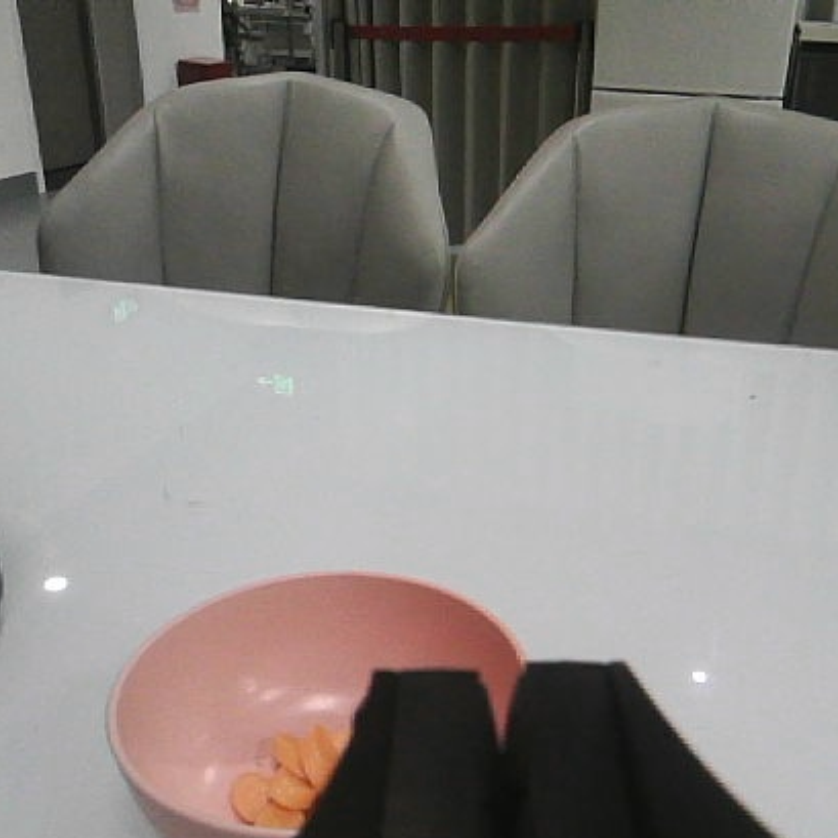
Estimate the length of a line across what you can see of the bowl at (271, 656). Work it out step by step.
Physical size ≈ 13.2 cm
Edges: (137, 802), (460, 597)
Apparent size = √((460 - 137)² + (802 - 597)²) = 383 px
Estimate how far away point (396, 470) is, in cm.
61.5
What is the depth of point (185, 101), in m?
1.210
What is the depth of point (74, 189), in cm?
116.8
